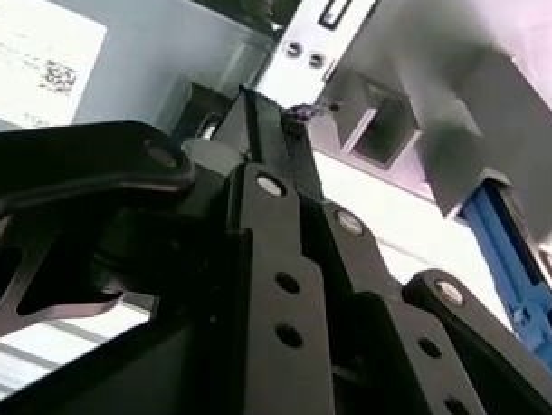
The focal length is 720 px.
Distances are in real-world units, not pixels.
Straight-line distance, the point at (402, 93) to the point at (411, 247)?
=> around 10.8 cm
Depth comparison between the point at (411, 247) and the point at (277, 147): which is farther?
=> the point at (411, 247)
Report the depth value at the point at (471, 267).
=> around 46.1 cm
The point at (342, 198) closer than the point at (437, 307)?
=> no
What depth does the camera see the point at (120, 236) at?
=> around 10.9 cm
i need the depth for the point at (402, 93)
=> around 38.6 cm
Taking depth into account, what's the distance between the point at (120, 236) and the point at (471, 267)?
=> around 38.2 cm
